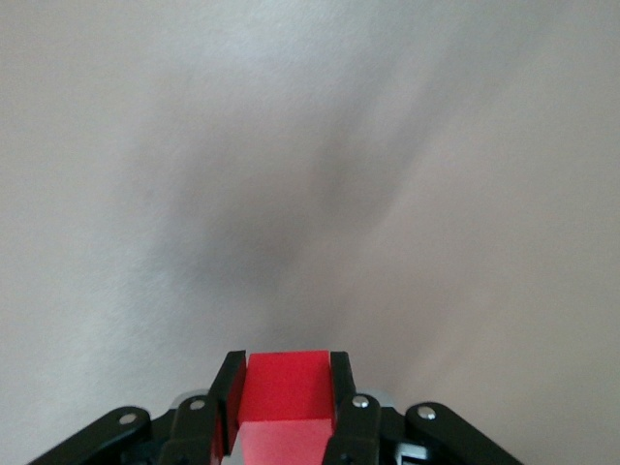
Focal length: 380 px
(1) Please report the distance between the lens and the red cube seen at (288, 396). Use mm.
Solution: Estimated at 142 mm.
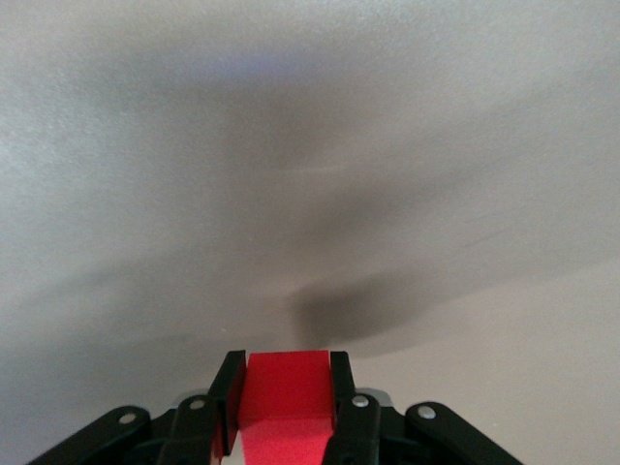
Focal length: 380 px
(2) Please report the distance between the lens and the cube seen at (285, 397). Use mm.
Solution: Estimated at 141 mm.
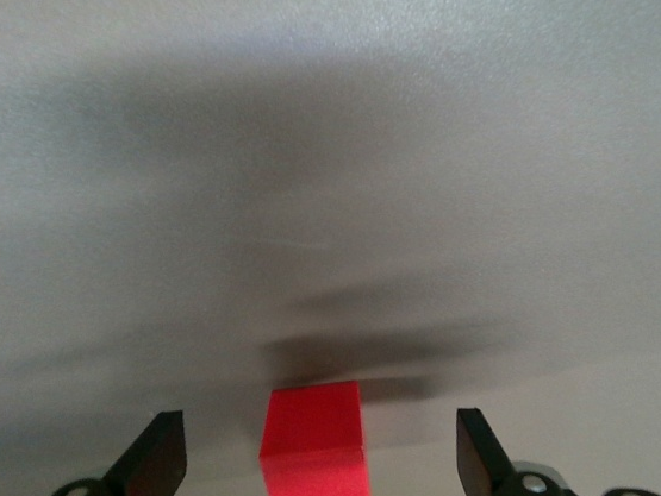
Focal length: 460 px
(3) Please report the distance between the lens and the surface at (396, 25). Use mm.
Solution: Estimated at 134 mm.
